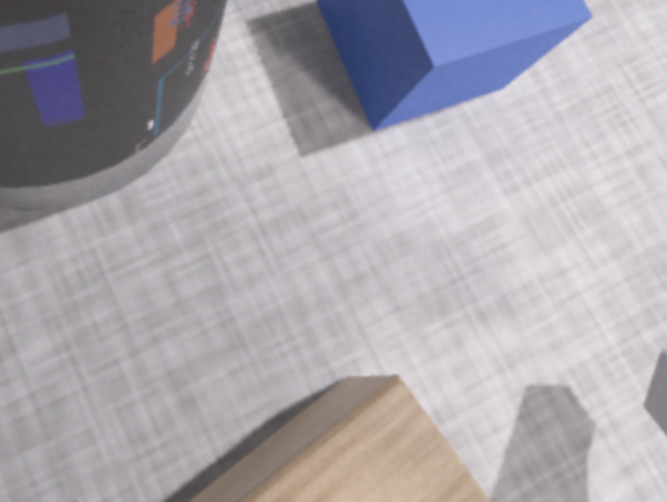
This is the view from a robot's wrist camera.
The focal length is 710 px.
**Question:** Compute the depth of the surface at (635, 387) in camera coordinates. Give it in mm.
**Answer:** 134

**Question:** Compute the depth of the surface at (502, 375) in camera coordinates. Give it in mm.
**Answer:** 128

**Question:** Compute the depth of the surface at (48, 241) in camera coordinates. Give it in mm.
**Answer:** 111

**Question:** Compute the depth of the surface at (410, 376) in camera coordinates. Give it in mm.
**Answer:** 123

